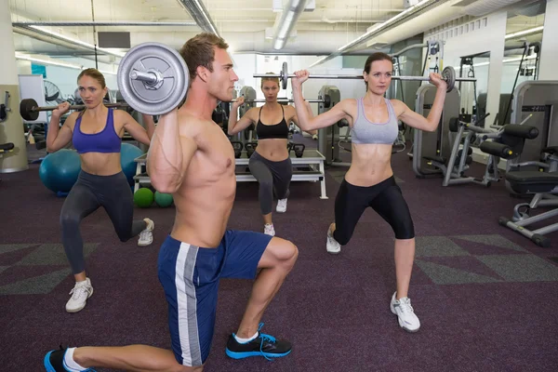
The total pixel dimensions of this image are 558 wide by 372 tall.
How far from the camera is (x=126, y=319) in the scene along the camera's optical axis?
6.81ft

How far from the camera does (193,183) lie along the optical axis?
4.28ft

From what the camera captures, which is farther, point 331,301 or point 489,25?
point 489,25

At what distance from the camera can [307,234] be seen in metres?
3.40

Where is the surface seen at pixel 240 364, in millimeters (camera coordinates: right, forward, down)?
(-154, 1716, 711)

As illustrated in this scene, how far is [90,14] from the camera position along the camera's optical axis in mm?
9742

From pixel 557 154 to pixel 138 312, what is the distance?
3897 mm

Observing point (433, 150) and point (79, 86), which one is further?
point (433, 150)

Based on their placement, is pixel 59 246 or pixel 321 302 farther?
pixel 59 246

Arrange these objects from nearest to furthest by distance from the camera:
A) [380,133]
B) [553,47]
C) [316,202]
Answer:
[380,133]
[316,202]
[553,47]

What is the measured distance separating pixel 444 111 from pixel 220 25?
7.16 m

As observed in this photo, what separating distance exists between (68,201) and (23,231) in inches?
69.3

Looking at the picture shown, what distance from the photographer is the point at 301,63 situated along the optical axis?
15406 millimetres

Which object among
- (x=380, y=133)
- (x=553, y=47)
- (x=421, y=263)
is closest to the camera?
(x=380, y=133)

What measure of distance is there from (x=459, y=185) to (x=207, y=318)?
4.61 meters

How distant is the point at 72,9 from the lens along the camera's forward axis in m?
9.19

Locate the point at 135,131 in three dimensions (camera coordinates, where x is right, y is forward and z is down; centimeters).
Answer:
(-79, 238, -30)

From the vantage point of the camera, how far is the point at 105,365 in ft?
4.52

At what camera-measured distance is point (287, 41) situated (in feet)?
33.6

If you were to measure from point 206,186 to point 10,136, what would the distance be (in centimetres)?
608

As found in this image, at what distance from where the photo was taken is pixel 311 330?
196 cm

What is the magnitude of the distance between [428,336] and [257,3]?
27.4 ft

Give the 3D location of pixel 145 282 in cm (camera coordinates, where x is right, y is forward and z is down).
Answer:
(-78, 250, 56)
